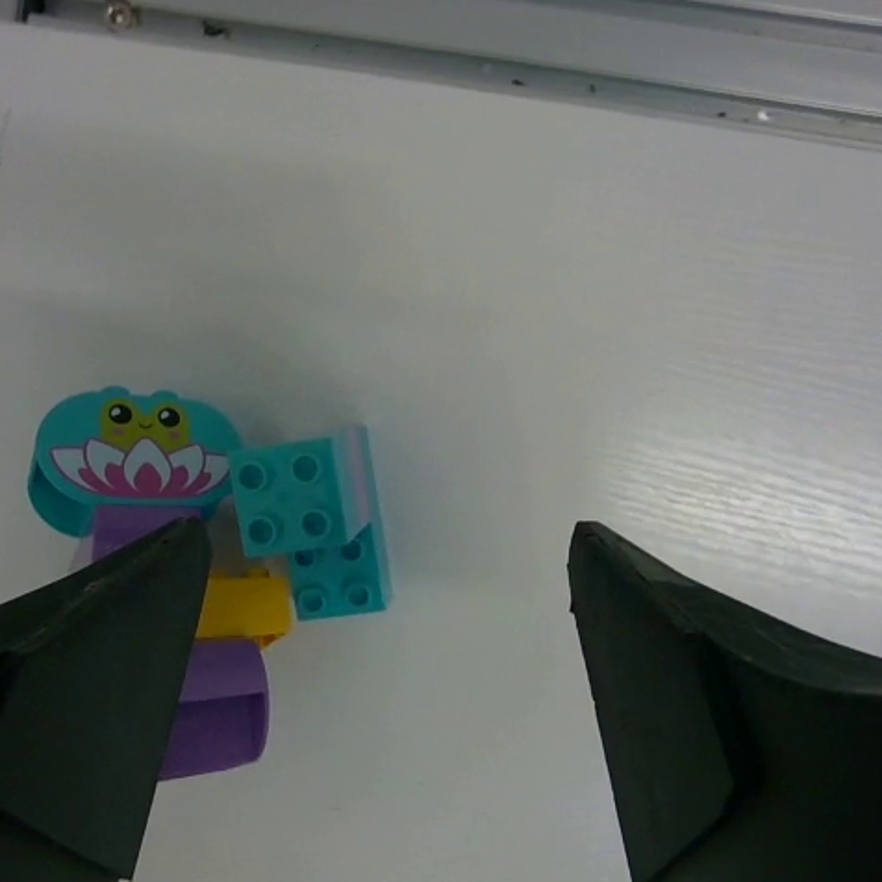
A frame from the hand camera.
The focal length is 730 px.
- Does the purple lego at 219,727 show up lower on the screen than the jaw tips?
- Yes.
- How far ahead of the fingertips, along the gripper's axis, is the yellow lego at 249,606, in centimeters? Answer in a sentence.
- The fingertips would draw level with the yellow lego at 249,606 after a forward move of 2.6 cm.
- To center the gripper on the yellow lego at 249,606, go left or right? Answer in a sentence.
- The lateral correction needed for the yellow lego at 249,606 is to the left.
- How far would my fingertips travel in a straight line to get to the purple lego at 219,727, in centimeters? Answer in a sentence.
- The distance separating the purple lego at 219,727 from the fingertips is 9.9 cm.
